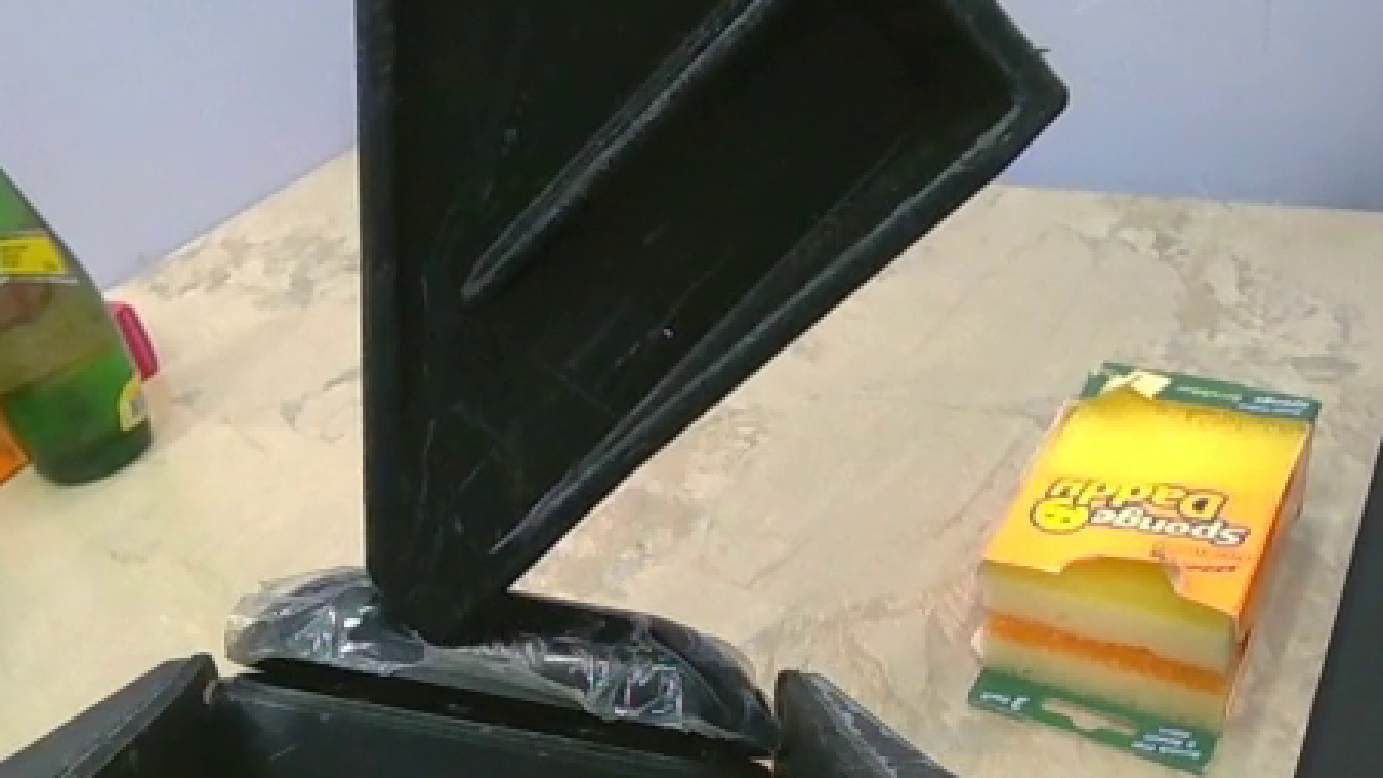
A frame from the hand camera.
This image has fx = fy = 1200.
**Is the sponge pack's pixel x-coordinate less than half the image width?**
no

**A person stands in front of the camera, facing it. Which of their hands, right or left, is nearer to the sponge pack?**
left

